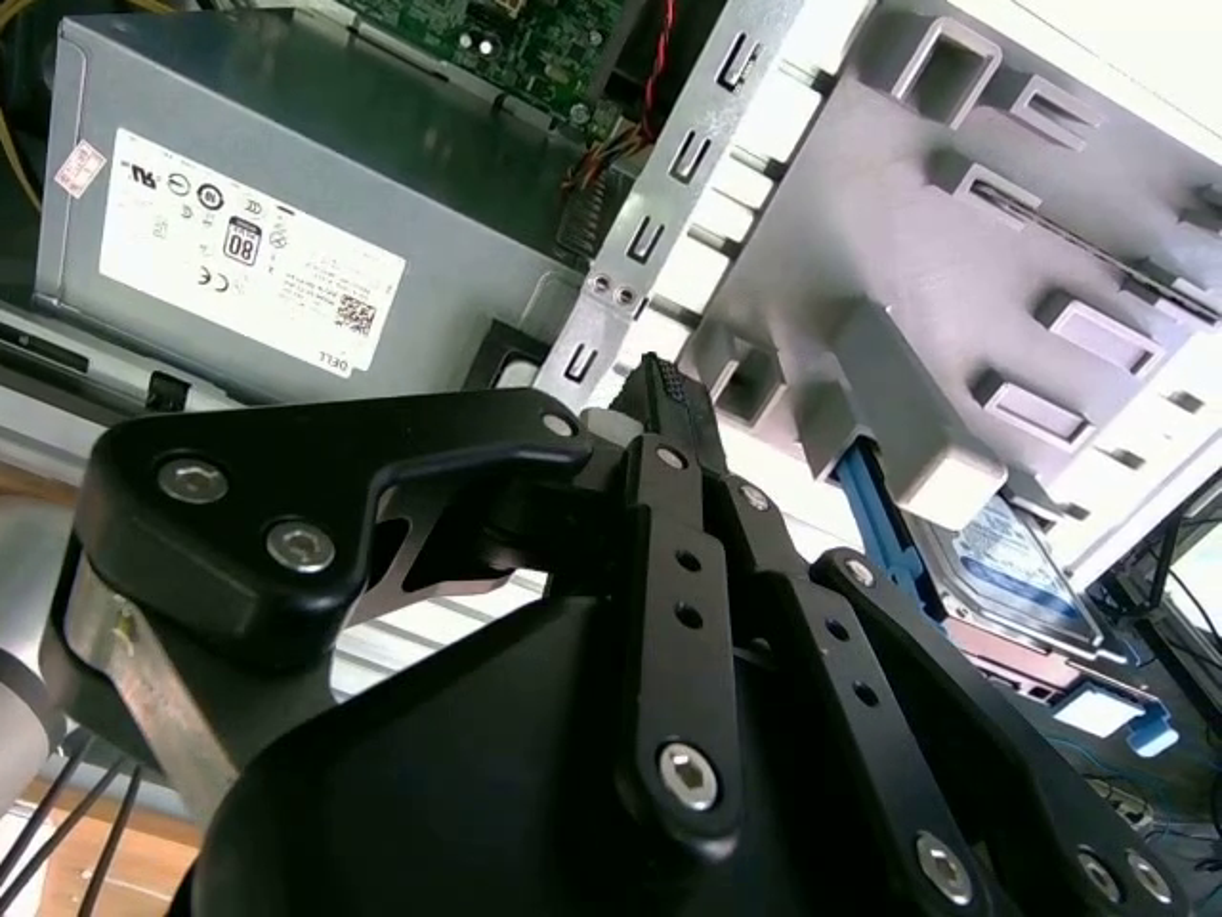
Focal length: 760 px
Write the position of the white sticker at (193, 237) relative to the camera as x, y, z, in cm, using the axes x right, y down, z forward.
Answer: (-11.2, -5.8, 20.3)
